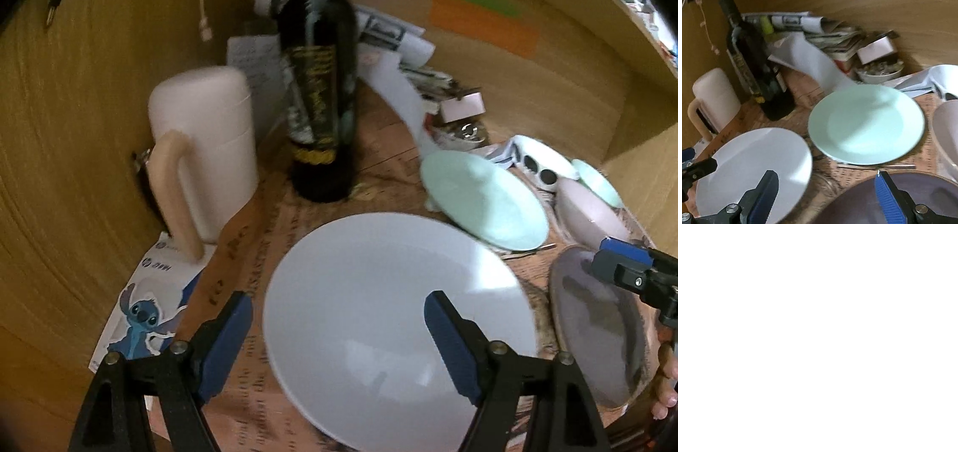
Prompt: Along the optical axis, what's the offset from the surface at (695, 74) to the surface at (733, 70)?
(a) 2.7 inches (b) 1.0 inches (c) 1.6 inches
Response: a

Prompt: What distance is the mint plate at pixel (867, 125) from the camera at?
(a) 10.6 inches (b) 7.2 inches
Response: a

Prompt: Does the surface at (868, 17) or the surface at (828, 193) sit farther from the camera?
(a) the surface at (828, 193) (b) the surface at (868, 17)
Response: b

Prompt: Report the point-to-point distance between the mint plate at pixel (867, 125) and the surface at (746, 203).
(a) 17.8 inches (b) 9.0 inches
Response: b

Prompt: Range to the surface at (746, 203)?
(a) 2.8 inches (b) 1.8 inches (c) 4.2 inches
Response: a

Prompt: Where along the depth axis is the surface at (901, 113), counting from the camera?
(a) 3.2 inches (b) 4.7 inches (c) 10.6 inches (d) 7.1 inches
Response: c

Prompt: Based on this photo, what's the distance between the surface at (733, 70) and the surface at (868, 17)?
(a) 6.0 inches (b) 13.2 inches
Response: b

